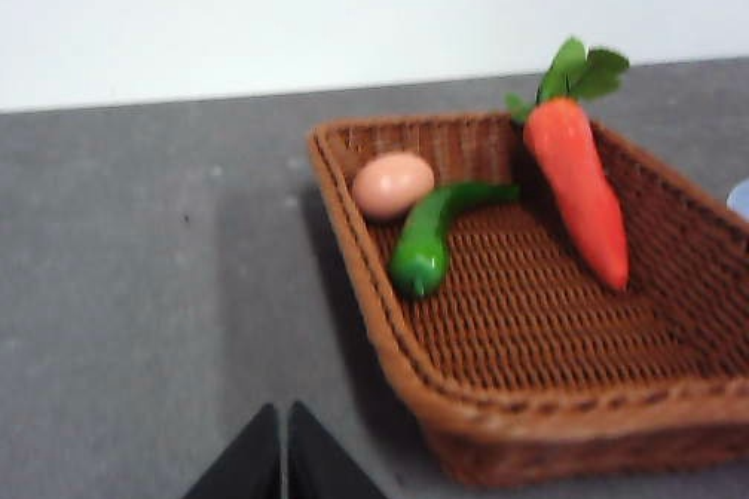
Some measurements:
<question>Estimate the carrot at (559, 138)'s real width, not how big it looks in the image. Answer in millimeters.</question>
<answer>31 millimeters.</answer>
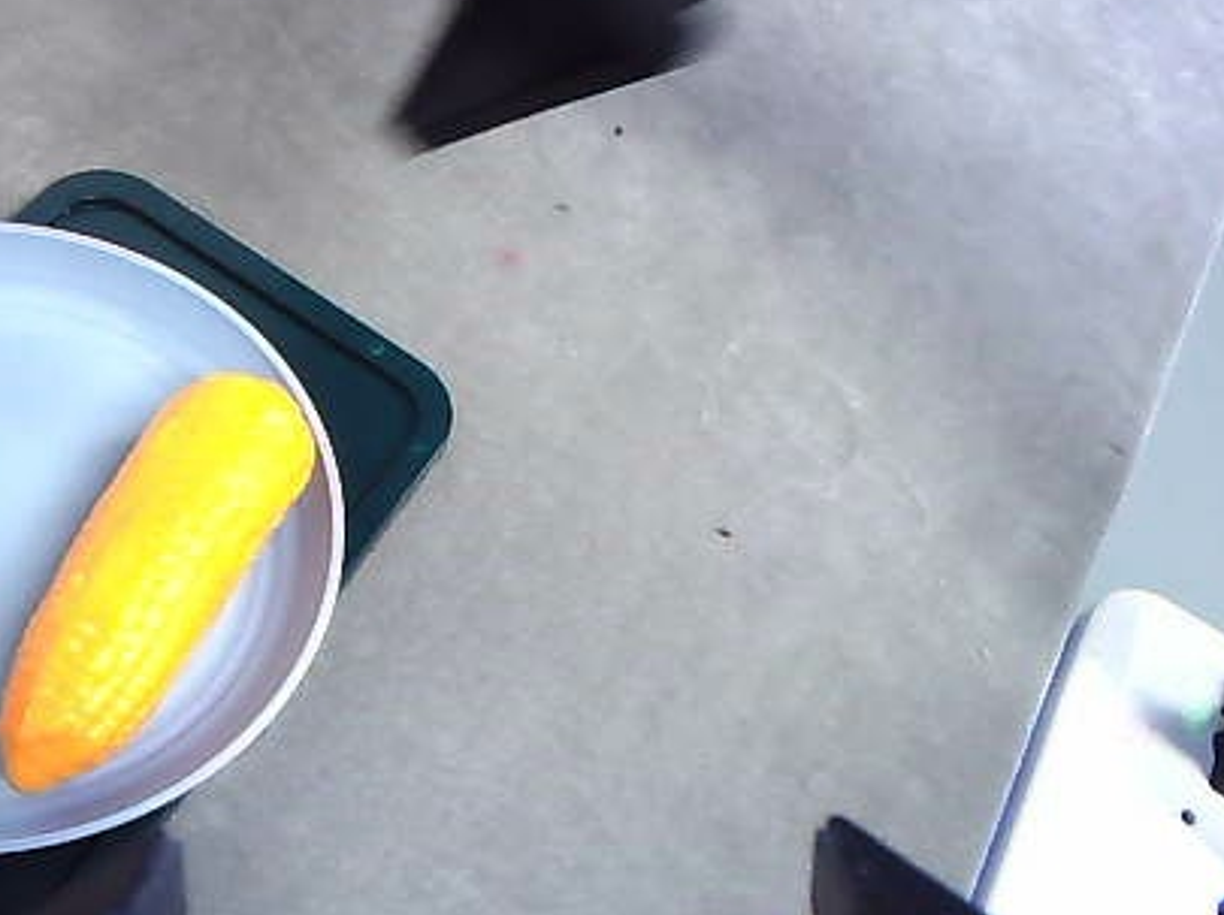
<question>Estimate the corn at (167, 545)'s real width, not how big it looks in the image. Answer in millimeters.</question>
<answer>46 millimeters.</answer>
